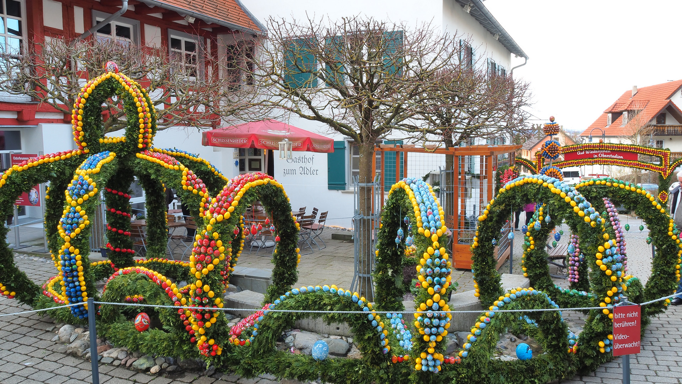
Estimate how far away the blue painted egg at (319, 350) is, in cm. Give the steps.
Endpoints: (320, 339), (320, 360)
True span ≈ 18.8 cm
Span in the image = 360 - 339 = 21 px
Focal length ≈ 490 px
Depth = focal length * true span / span in the image = 490 * 18.8 / 21 = 438.7 cm
